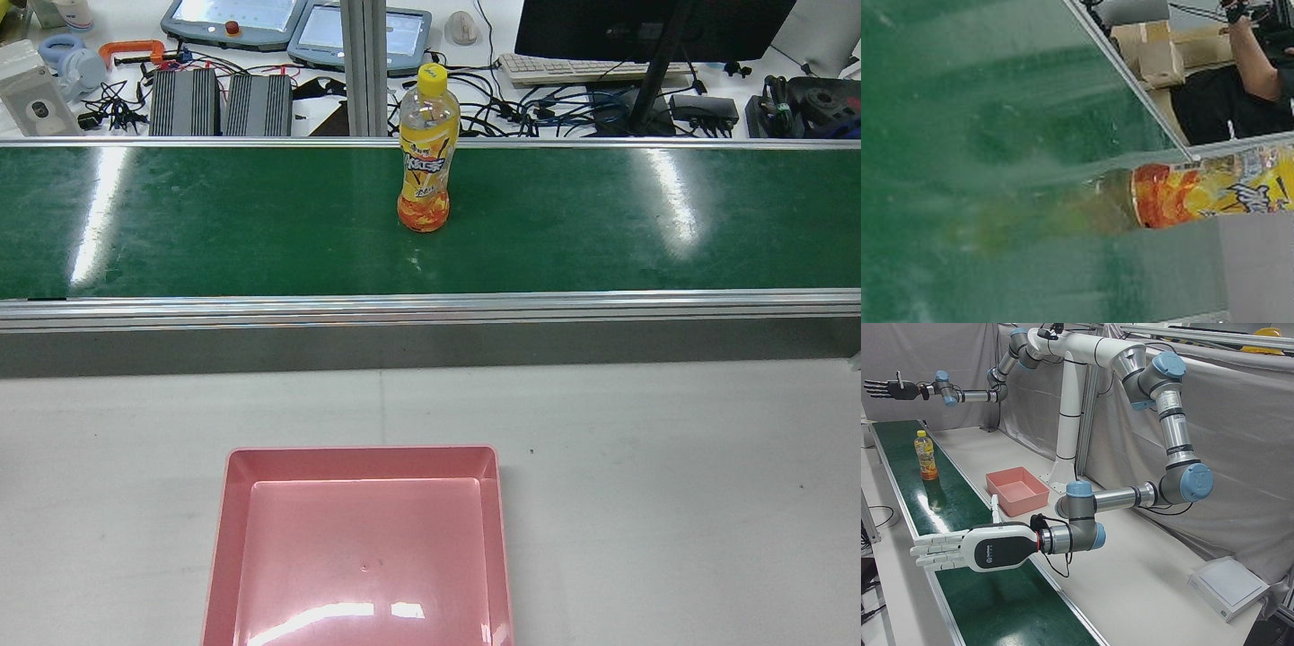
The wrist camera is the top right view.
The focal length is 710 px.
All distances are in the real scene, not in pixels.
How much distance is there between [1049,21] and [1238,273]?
1.34 m

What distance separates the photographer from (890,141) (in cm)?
26.1

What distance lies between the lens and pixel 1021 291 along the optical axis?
1.185 ft

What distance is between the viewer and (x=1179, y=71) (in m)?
2.04

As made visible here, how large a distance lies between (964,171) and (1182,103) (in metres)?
1.73

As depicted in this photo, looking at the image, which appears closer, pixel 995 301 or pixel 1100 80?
pixel 995 301

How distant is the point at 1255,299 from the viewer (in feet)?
5.52

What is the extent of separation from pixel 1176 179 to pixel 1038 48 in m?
0.28

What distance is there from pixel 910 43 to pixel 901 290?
9.7 centimetres

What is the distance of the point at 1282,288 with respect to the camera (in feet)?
5.47

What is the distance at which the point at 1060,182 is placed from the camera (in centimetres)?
45.2

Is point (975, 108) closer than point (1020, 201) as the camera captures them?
Yes

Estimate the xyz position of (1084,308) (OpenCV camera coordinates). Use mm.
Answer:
(5, 96, 466)

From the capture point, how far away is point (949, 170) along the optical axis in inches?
11.89

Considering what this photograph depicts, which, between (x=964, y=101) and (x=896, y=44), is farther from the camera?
(x=964, y=101)

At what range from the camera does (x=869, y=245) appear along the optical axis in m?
0.24

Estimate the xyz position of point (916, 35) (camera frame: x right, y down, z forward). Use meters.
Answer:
(-0.063, -0.050, 0.293)

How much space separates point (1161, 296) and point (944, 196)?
0.49 meters

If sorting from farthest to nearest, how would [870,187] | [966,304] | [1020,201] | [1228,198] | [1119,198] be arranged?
[1228,198]
[1119,198]
[1020,201]
[966,304]
[870,187]

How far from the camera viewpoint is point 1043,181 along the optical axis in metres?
0.42

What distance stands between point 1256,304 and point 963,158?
148.7cm

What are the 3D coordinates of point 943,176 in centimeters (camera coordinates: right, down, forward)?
(-5.4, 0.6, 29.7)

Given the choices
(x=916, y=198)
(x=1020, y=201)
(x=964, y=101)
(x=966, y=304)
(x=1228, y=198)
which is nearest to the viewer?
(x=916, y=198)
